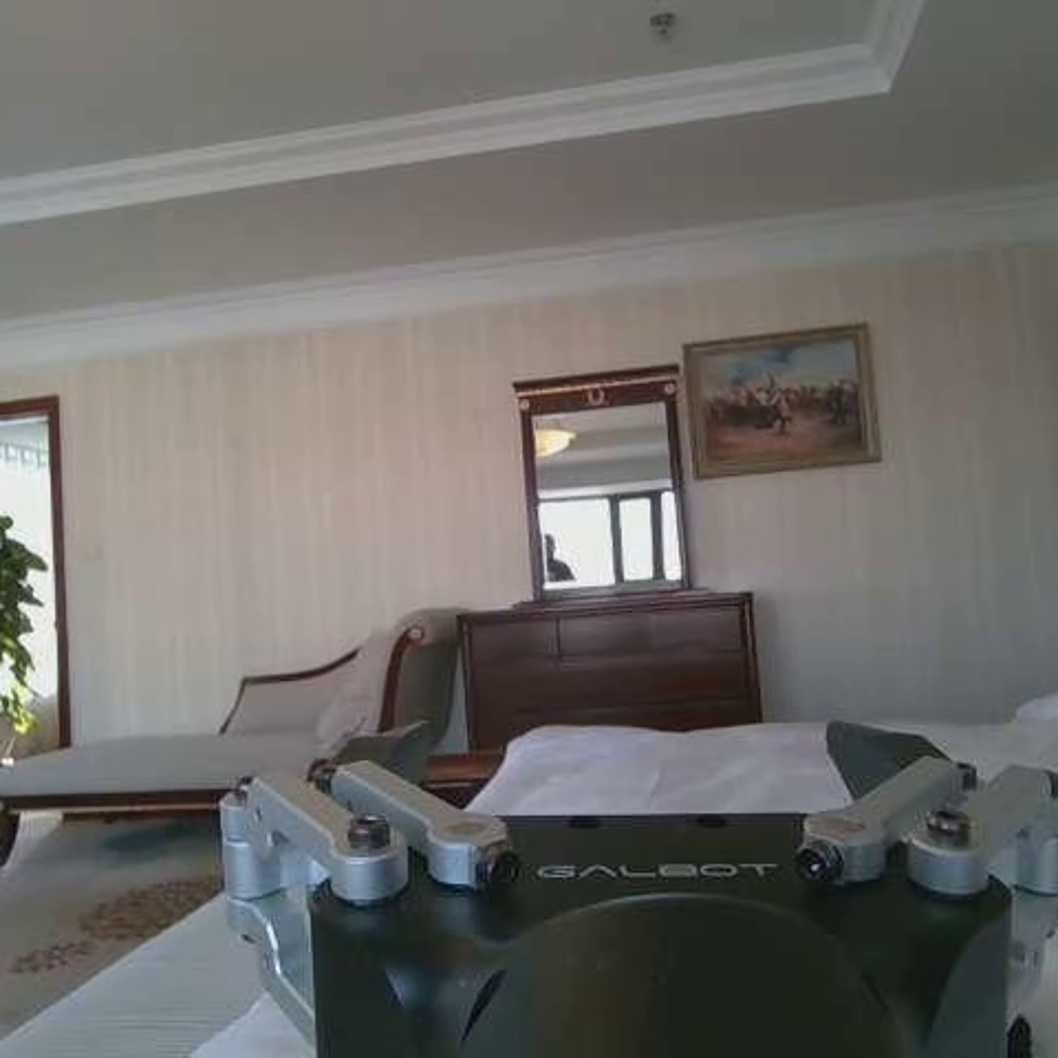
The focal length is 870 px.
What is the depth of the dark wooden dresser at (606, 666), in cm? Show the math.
True size ≈ 112.9 cm
Edge pixels: (465, 680), (755, 652)
Apparent size = √((755 − 465)² + (680 − 652)²) = 291 px
Distance = focal length × true size ÷ apparent size = 870 × 112.9 ÷ 291 = 337.5 cm
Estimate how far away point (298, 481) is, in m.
4.05
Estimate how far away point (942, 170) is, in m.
3.43
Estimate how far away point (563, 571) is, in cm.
383.7
